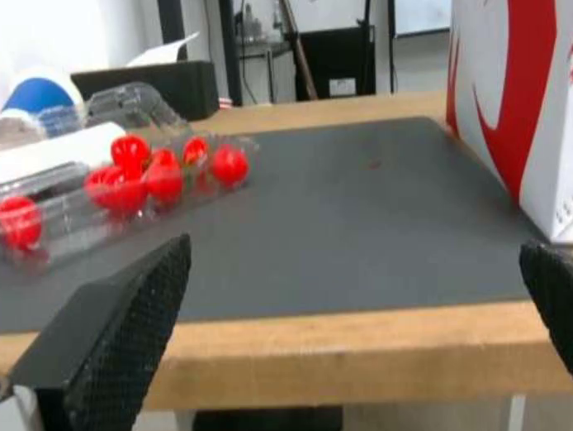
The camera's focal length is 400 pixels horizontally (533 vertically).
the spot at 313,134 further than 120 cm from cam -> No
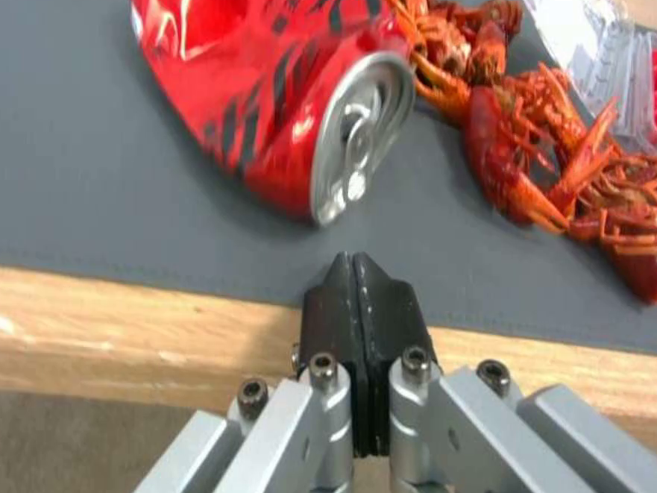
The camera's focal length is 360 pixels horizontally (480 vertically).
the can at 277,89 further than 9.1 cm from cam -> Yes
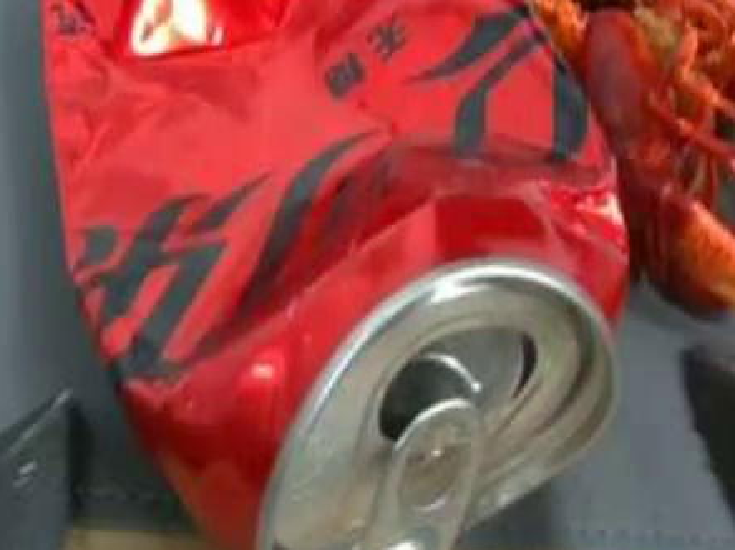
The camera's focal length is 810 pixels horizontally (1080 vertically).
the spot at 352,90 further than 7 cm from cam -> Yes
